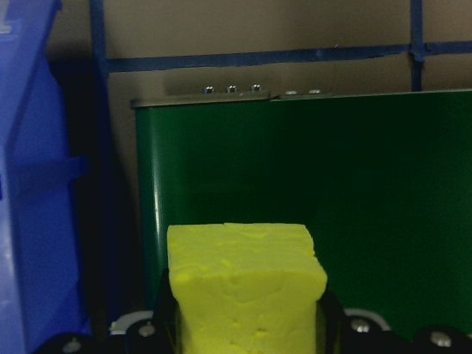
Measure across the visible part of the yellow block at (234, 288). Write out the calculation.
Real size: about 5.1 cm
Edges: (170, 288), (325, 288)
Apparent size = 325 - 170 = 155 px
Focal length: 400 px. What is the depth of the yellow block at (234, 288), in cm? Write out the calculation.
Depth = focal length * real size / apparent size = 400 * 5.1 / 155 = 13.2 cm
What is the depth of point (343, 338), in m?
0.107
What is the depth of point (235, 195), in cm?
21.7
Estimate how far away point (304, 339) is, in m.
0.131
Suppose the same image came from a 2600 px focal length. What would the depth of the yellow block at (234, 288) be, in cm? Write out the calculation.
Depth = focal length * real size / apparent size = 2600 * 5.1 / 155 = 85.5 cm
